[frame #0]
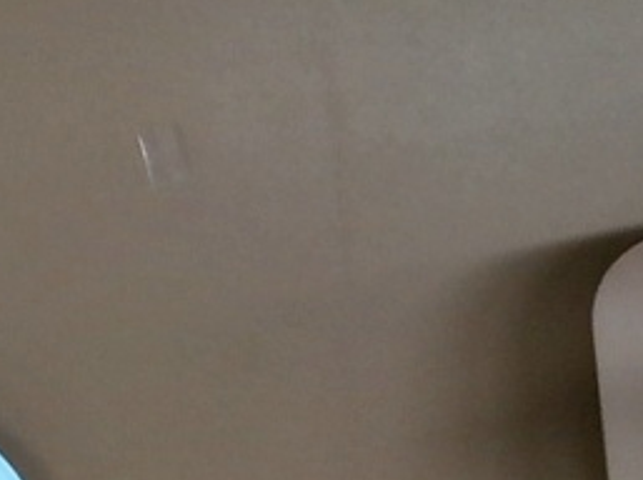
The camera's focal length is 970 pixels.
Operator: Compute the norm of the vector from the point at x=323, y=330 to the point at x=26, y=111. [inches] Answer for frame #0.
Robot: 8.1
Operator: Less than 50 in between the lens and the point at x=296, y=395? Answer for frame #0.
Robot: Yes
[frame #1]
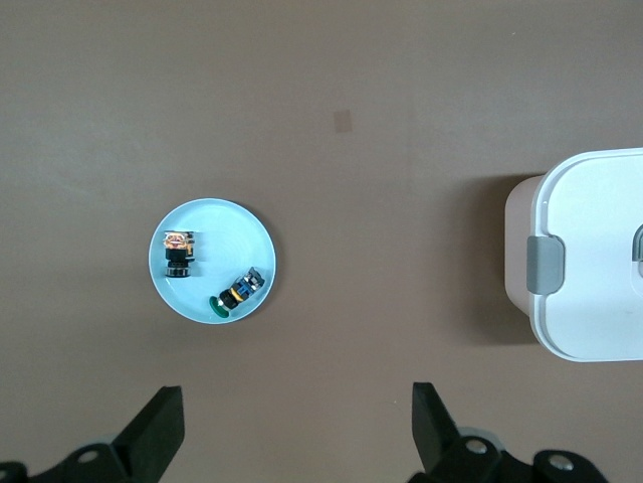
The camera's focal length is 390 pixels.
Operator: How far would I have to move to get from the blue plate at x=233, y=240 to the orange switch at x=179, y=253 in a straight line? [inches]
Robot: 3.1
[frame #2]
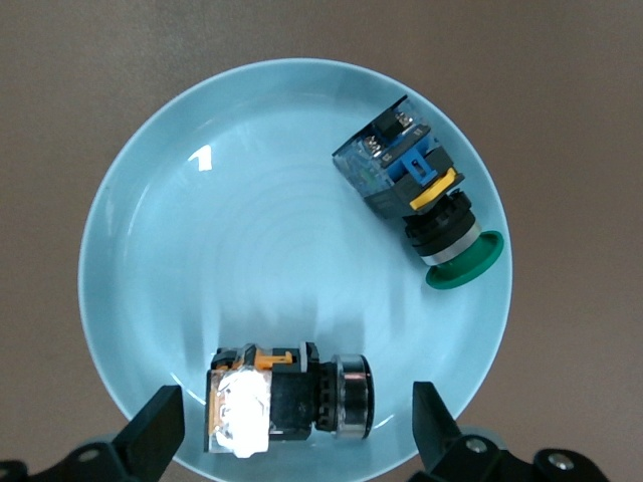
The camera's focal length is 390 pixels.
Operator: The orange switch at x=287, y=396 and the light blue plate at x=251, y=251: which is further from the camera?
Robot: light blue plate
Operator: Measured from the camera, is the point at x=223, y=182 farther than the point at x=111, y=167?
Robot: Yes
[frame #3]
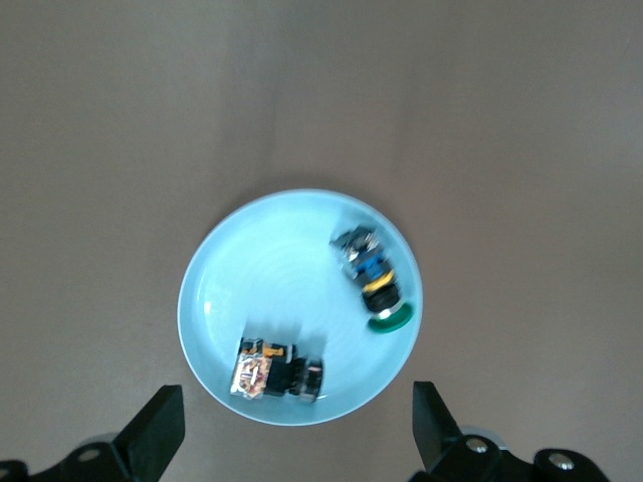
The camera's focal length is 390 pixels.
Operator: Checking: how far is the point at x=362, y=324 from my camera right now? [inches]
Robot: 12.7
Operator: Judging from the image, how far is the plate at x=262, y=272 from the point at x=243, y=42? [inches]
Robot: 6.5
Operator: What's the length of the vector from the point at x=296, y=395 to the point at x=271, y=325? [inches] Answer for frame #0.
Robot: 1.7
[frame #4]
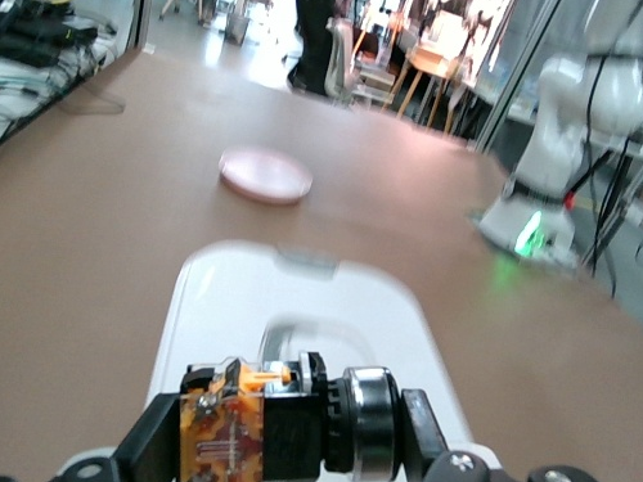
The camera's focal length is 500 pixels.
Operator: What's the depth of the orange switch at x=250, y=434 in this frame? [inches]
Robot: 5.6
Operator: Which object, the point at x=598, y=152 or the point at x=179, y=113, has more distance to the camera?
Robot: point at x=179, y=113
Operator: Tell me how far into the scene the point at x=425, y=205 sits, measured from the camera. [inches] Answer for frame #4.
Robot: 45.5
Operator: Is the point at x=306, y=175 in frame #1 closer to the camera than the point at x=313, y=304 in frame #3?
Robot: No
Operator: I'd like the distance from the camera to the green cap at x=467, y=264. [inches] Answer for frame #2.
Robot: 6.6
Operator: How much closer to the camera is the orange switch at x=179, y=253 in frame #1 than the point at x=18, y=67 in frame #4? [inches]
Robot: 19.9
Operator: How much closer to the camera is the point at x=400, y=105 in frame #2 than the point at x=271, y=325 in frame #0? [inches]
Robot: 15.8
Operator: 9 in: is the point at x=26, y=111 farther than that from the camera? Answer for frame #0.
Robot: Yes
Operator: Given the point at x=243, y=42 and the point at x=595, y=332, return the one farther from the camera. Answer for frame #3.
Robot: point at x=595, y=332
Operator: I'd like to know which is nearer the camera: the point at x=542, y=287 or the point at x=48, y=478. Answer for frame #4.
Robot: point at x=48, y=478
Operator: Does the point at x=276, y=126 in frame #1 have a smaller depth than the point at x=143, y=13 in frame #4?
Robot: Yes
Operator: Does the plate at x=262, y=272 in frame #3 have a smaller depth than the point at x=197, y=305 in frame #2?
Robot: No
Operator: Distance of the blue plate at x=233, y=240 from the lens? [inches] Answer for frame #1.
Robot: 22.6
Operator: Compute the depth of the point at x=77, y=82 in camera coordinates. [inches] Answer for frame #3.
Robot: 10.1
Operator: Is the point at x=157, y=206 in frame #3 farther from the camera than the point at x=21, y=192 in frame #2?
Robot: Yes
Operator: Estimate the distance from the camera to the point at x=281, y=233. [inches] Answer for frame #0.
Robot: 21.9
